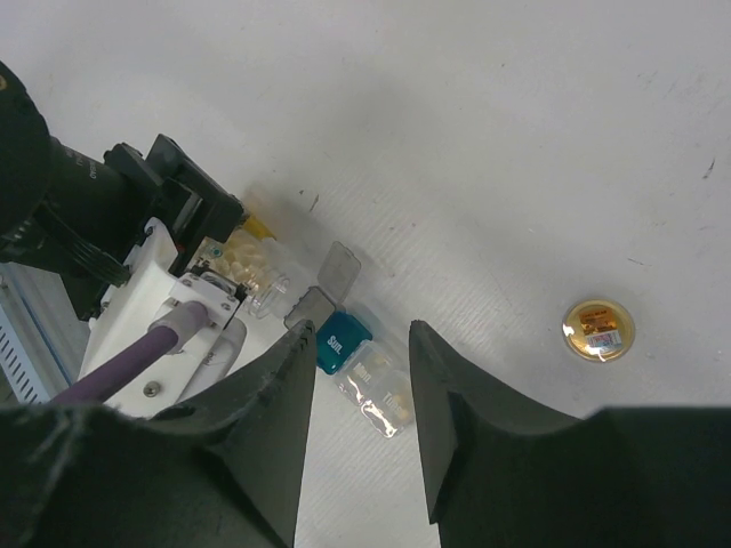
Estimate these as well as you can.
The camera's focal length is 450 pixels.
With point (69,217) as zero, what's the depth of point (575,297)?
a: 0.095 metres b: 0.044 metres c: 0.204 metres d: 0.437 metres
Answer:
a
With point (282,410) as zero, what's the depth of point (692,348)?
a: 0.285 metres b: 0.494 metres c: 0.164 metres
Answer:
c
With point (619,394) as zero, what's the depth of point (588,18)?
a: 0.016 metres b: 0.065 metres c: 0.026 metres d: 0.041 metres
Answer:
d
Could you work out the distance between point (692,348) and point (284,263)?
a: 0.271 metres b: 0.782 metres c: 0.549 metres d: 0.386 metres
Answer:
a
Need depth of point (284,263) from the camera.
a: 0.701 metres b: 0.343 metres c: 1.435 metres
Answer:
b
